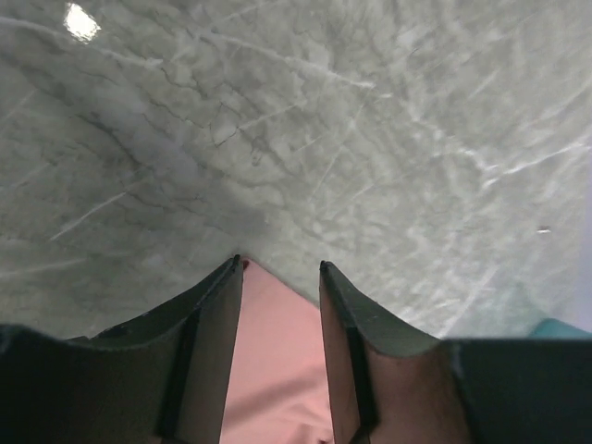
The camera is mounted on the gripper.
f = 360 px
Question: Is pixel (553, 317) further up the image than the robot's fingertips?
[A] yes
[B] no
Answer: [B]

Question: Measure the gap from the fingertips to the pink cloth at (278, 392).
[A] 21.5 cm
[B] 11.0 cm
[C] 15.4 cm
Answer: [C]

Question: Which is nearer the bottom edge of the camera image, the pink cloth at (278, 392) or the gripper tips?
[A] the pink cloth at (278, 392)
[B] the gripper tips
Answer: [A]

